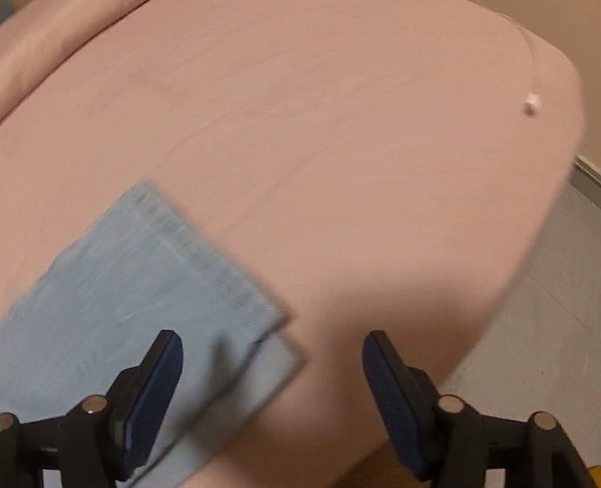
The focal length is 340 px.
How much is the distance from the surface at (x=245, y=205) to the surface at (x=190, y=347)? Use a full sentence.
A straight line from the surface at (x=245, y=205) to the surface at (x=190, y=347) would be 83 millimeters long.

Give me the depth of the surface at (x=271, y=418). Use a full sentence.
The depth at the surface at (x=271, y=418) is 136 millimeters.

The surface at (x=30, y=253) vs the surface at (x=209, y=450): how much deeper into the scene is the first? Use a full sentence.
The distance from the camera to the surface at (x=30, y=253) exceeds that to the surface at (x=209, y=450) by 82 millimeters.

Tell me the distance between the camera and the surface at (x=242, y=391). Use a full sentence.
The surface at (x=242, y=391) is at a depth of 144 millimeters.

What's the distance to the surface at (x=492, y=219) from the camera position? Use a full sentence.
The depth at the surface at (x=492, y=219) is 157 millimeters.

The surface at (x=190, y=347) — depth? Use a full sentence.
The picture puts the surface at (x=190, y=347) at a depth of 158 millimeters.

